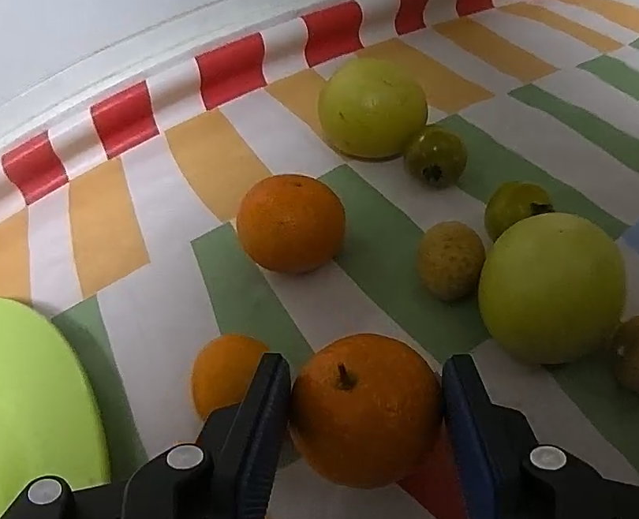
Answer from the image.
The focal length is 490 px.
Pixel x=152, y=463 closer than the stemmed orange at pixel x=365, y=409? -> yes
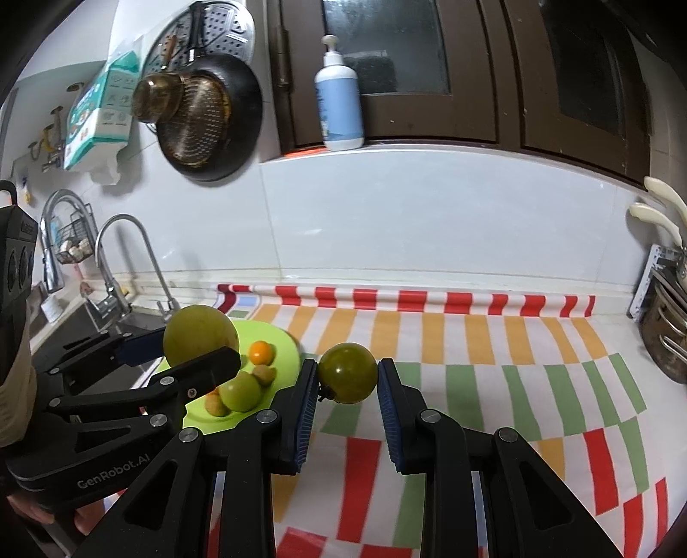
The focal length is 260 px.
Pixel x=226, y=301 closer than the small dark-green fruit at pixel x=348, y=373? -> no
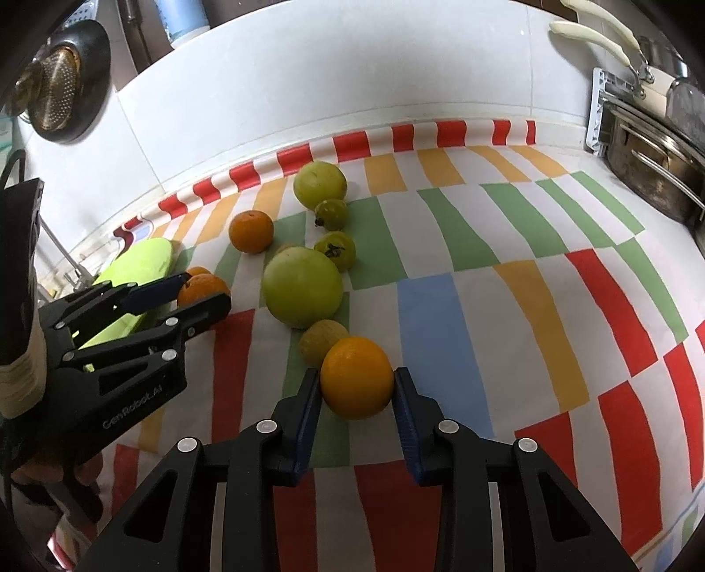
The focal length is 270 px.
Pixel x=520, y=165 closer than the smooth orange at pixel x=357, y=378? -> no
